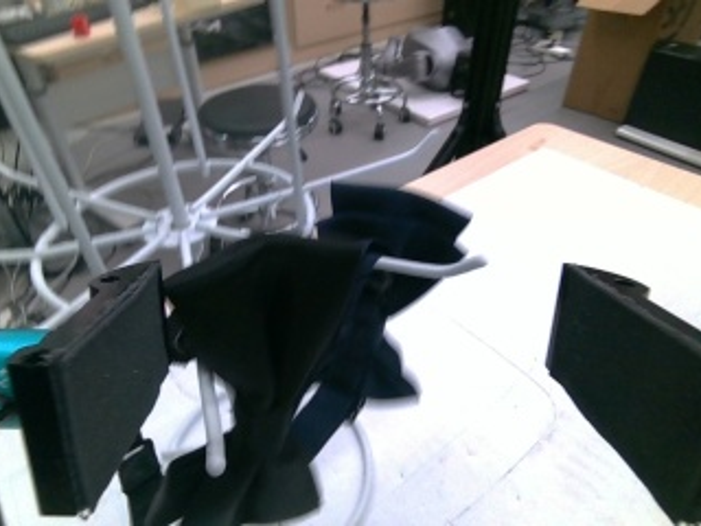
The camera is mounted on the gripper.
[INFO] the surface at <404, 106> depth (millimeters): 2202
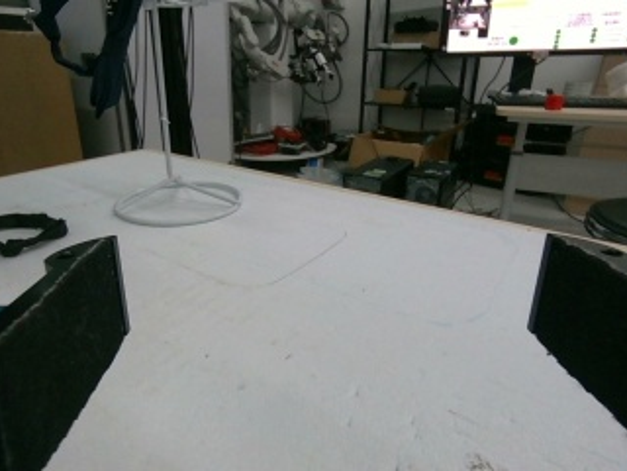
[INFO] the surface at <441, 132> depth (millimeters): 2575
